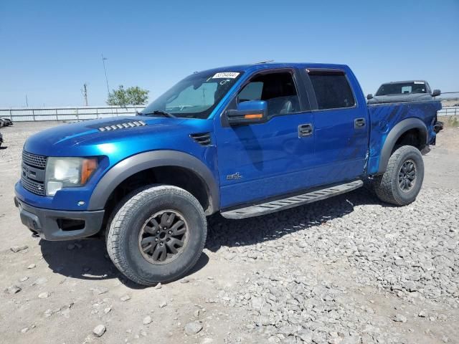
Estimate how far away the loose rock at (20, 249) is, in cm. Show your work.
Edges: (10, 249), (28, 246)
Physical size ≈ 20.9 cm
Apparent size = √((28 - 10)² + (249 - 246)²) = 18 px
Focal length ≈ 340 px
Distance = focal length · physical size / apparent size = 340 · 20.9 / 18 = 394.8 cm
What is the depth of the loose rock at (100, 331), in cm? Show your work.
Edges: (92, 330), (106, 330)
Physical size ≈ 9.7 cm
Apparent size = 106 - 92 = 14 px
Distance = focal length · physical size / apparent size = 340 · 9.7 / 14 = 235.6 cm
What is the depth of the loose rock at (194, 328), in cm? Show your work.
Edges: (184, 327), (202, 327)
Physical size ≈ 13.3 cm
Apparent size = 202 - 184 = 18 px
Distance = focal length · physical size / apparent size = 340 · 13.3 / 18 = 251.2 cm
